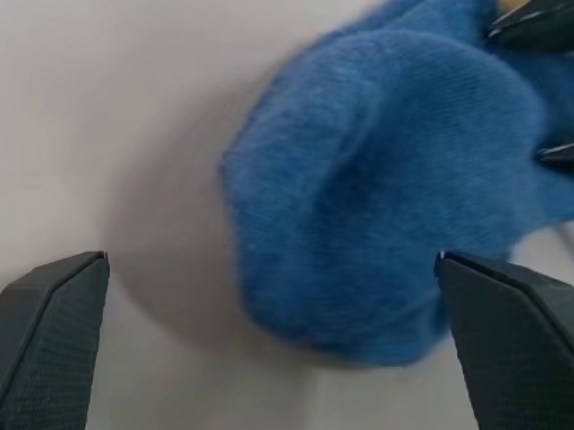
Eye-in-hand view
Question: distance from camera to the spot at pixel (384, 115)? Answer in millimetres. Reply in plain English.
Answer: Measured from the camera, the spot at pixel (384, 115) is 129 millimetres away.

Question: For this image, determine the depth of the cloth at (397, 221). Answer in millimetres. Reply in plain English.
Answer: The cloth at (397, 221) has a depth from the camera of 121 millimetres.

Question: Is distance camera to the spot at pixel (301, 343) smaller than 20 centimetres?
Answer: Yes.

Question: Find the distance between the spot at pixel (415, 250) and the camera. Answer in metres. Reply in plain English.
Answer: The depth of the spot at pixel (415, 250) is 0.119 metres.

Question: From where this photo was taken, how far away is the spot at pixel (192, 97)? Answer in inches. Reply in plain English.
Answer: The camera sees the spot at pixel (192, 97) at a depth of 5.0 inches.

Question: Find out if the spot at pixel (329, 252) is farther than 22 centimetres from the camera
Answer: No.

